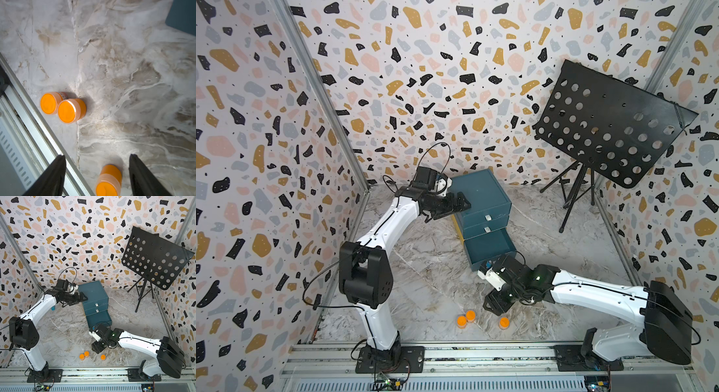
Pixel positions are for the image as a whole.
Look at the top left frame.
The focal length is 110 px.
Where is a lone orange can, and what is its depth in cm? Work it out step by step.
Position in the image: (110, 180)
Opposite edges: (97, 179), (121, 181)
Apparent size = sqrt((121 - 97)**2 + (181 - 179)**2) = 24 px
True size ~ 3.4 cm
Depth = focal length * true size / apparent size = 110 * 3.4 / 24 = 15.6 cm
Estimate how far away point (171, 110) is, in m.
0.145
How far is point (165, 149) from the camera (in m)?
0.149
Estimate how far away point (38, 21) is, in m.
0.209
